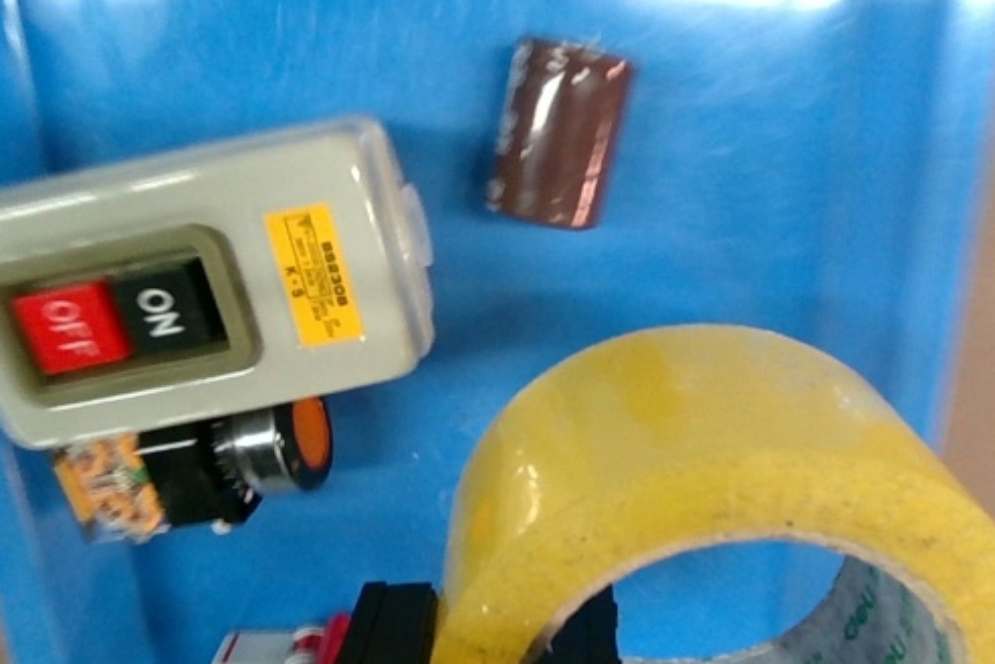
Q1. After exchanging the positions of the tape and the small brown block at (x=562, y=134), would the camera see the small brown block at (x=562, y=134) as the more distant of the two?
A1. No.

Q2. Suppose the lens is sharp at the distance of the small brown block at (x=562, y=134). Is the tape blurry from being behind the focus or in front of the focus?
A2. In front of the focus.

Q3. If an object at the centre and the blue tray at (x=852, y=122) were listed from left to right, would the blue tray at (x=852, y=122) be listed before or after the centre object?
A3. After.

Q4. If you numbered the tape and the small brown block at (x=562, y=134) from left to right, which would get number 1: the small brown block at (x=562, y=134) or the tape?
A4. The small brown block.

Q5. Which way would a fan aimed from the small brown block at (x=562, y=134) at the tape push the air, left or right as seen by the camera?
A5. Right.

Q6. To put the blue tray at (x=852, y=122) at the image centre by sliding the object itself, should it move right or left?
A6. Left.

